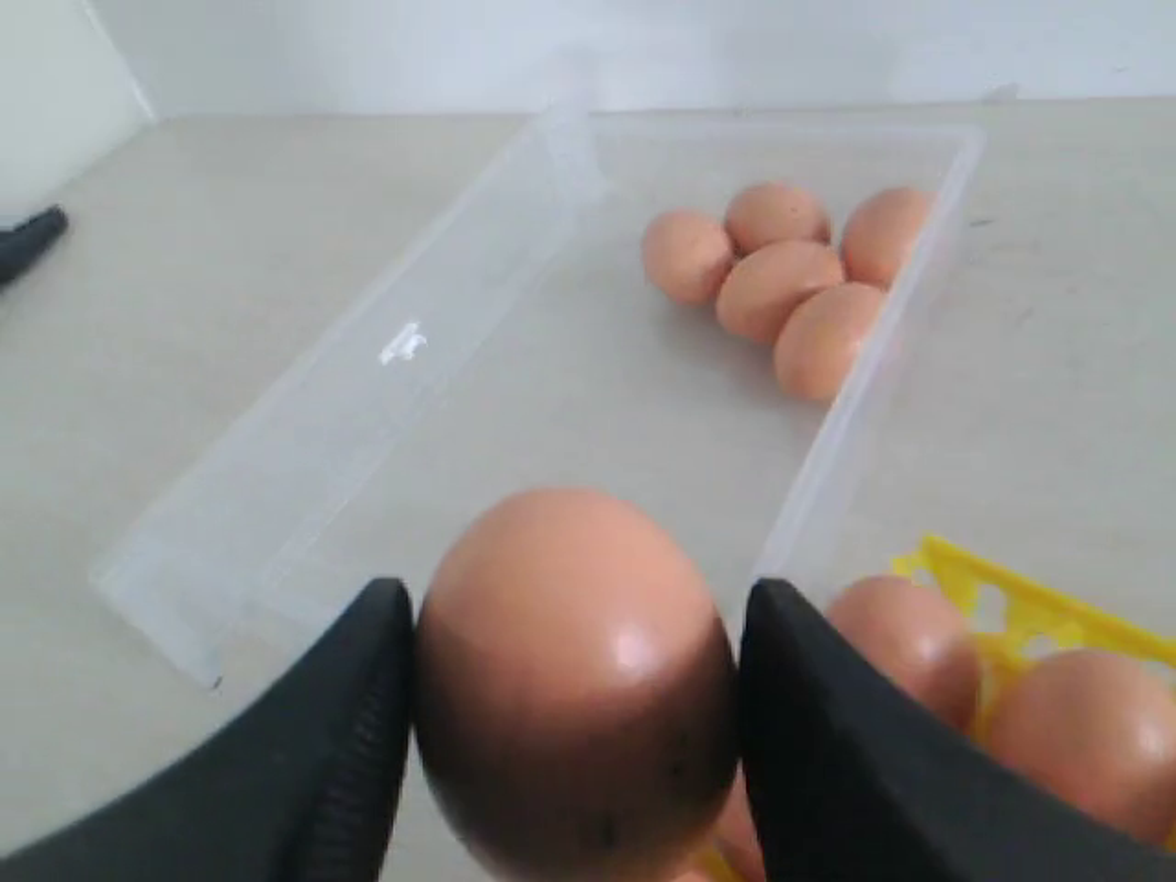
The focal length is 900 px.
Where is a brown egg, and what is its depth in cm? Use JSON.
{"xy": [577, 666], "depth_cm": 9.5}
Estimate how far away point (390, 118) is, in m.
0.784
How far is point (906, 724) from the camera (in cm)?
8.3
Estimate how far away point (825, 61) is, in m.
0.562
